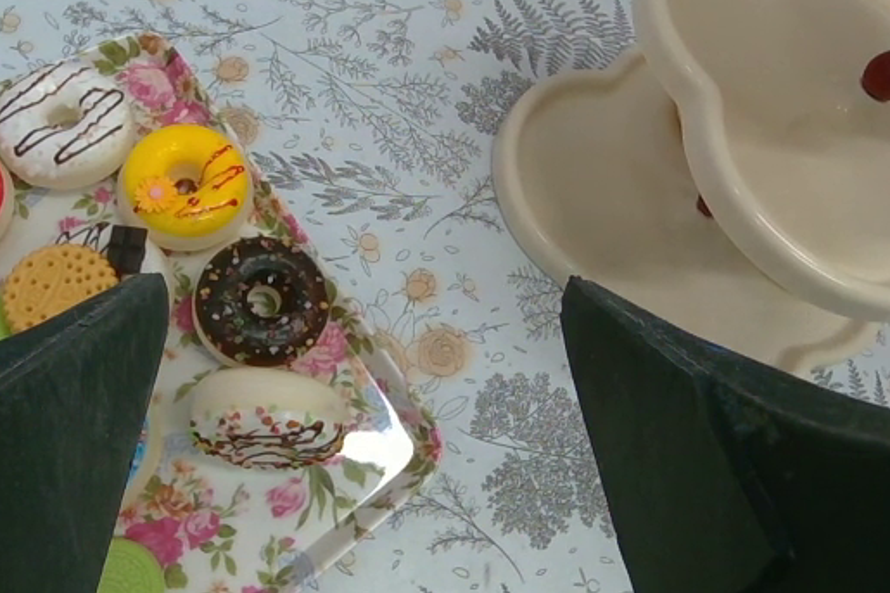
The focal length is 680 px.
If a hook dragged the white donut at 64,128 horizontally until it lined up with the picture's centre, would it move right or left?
right
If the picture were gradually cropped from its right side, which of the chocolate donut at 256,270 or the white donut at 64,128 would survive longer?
the white donut
